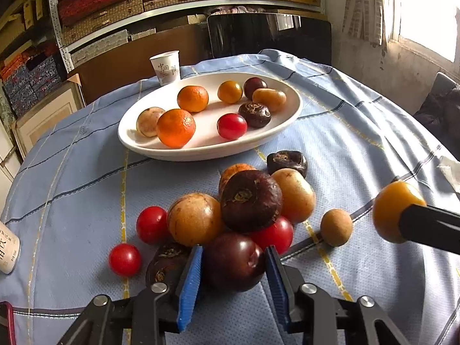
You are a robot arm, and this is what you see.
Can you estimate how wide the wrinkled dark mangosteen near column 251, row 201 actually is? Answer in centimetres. About 4.0 centimetres, judging by the image.
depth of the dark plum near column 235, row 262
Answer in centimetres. Somewhere near 9.6 centimetres.
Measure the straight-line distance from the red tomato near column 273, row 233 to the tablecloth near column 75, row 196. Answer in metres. The distance is about 0.248 metres.
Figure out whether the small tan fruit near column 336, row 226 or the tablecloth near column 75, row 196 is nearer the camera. That's the small tan fruit.
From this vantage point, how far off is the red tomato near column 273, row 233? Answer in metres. 0.127 metres or so.
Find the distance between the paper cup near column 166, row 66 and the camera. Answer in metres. Roughly 0.367 metres from the viewpoint.
